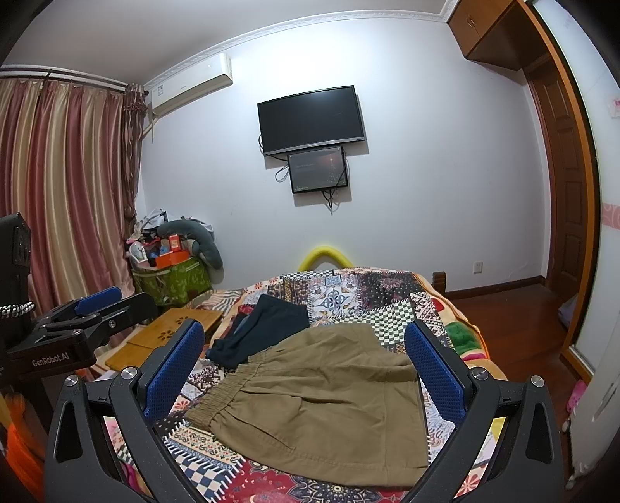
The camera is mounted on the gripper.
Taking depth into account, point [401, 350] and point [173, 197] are 2.1 metres apart.
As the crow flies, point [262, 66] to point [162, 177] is 1.3 metres.
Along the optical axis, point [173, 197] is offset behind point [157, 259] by 0.4 metres.
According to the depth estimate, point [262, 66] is 1.5 metres from the camera.
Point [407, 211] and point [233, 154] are 1.4 metres apart.
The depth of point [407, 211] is 1.6 metres.
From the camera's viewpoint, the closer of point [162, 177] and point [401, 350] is point [401, 350].
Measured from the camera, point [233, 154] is 1.7 metres away.
